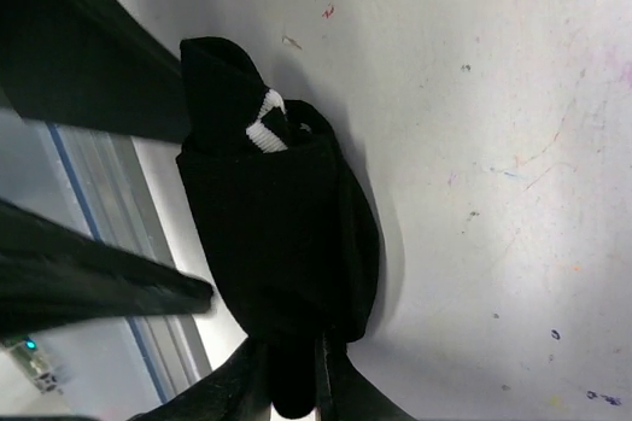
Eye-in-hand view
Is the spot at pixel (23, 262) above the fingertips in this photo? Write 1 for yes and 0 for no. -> 1
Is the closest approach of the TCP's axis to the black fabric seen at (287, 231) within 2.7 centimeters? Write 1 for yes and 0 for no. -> 0
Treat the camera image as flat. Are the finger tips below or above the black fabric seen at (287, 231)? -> below
